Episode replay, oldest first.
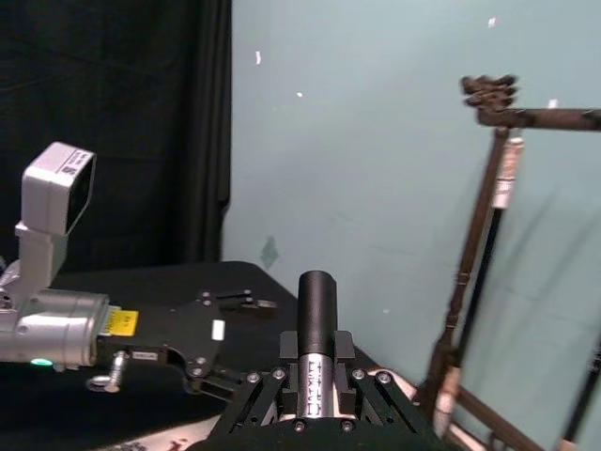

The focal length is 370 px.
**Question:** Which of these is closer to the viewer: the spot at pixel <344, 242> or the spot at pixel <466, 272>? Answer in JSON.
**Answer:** {"result": "spot at pixel <466, 272>"}

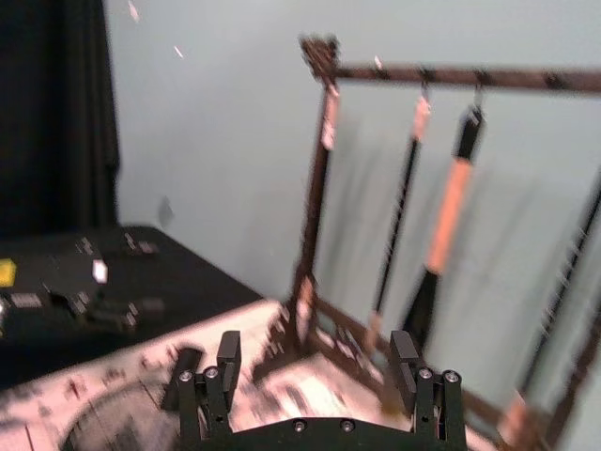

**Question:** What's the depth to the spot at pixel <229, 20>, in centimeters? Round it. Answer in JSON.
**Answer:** {"result_cm": 58}

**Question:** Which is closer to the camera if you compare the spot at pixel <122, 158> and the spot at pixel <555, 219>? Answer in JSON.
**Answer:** {"result": "spot at pixel <555, 219>"}

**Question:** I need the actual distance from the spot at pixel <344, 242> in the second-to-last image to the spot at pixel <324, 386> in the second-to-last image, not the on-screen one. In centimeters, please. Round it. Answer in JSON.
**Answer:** {"result_cm": 45}

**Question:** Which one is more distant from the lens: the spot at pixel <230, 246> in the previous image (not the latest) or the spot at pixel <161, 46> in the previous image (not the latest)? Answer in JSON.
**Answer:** {"result": "spot at pixel <230, 246> in the previous image (not the latest)"}

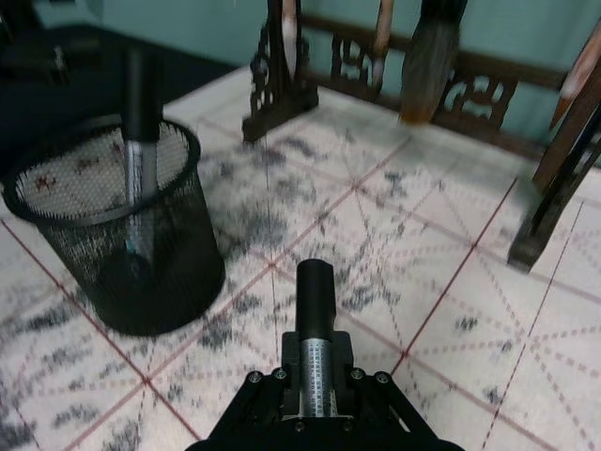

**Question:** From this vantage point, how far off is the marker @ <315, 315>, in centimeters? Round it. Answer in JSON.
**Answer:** {"result_cm": 16}

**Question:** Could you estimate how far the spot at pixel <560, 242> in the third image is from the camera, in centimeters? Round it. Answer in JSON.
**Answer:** {"result_cm": 26}

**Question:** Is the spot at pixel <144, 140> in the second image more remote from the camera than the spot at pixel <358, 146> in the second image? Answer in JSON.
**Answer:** {"result": true}

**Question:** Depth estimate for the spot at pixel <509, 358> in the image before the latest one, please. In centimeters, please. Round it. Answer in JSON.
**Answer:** {"result_cm": 38}

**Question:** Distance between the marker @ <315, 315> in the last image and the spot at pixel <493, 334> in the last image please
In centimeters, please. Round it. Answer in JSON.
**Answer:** {"result_cm": 12}

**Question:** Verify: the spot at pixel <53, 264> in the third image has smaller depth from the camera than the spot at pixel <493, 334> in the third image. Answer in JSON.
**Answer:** {"result": false}

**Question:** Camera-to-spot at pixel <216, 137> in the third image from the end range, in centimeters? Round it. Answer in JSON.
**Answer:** {"result_cm": 87}

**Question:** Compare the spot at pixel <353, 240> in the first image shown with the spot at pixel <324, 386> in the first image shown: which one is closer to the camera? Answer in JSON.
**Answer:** {"result": "spot at pixel <324, 386> in the first image shown"}

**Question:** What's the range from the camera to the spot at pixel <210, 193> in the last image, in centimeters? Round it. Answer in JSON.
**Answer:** {"result_cm": 30}

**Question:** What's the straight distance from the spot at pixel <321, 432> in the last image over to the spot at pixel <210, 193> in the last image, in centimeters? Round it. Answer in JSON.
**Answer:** {"result_cm": 23}

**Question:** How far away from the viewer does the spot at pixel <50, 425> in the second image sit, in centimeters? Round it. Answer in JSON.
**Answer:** {"result_cm": 35}

